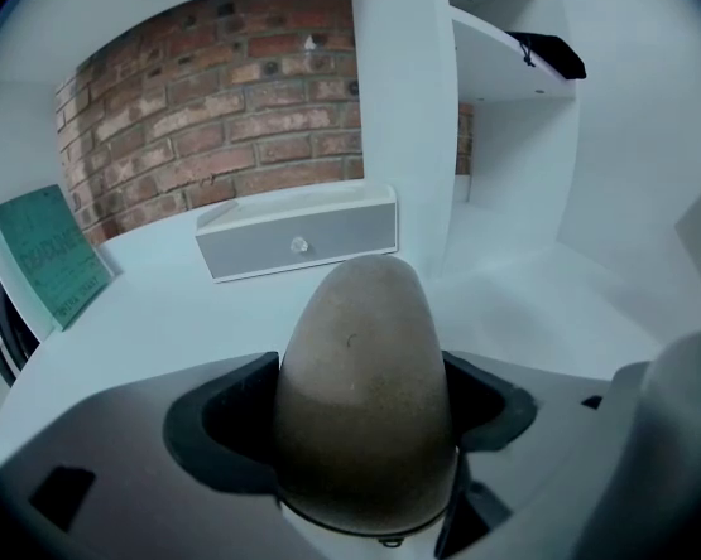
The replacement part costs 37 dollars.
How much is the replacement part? The replacement part costs 37 dollars.
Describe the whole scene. A gripper holds a smooth, rounded grey-brown object above a white surface. Behind it are a small drawer with a clear knob, white shelving and a brick-patterned backdrop. A green book or booklet stands at the left, and a black item rests on a shelf at the upper right.
How far into the scene is the white shelf divider at [392, 106], counting from the camera? That's 17 centimetres.
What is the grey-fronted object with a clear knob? It is a small drawer unit with a white frame.
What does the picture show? A gripper holds a rounded grey-brown object in front of a white desk with a small drawer, shelving and a brick-patterned backdrop.
Tell me whether the spot at pixel [460, 315] is closer to the camera than the spot at pixel [519, 206]. Yes
